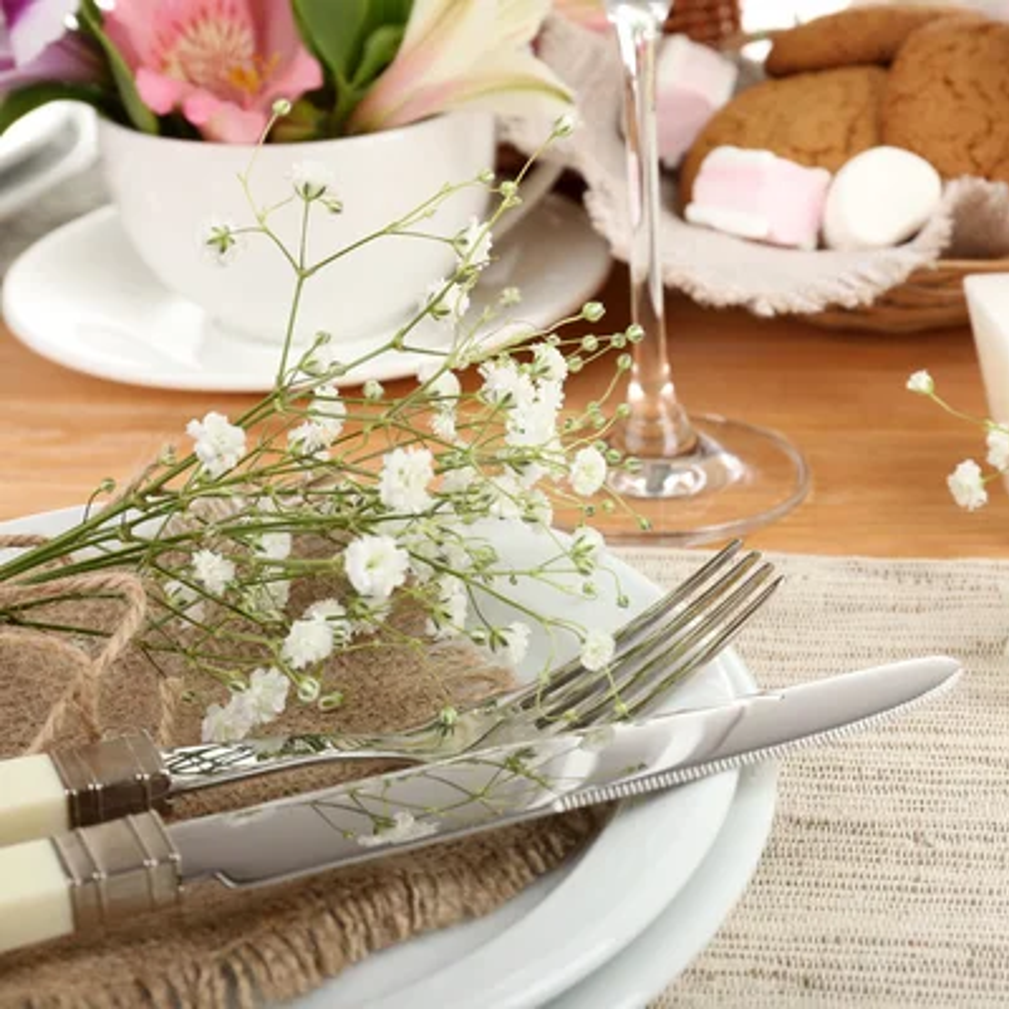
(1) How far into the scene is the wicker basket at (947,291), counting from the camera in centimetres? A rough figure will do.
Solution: 88 cm.
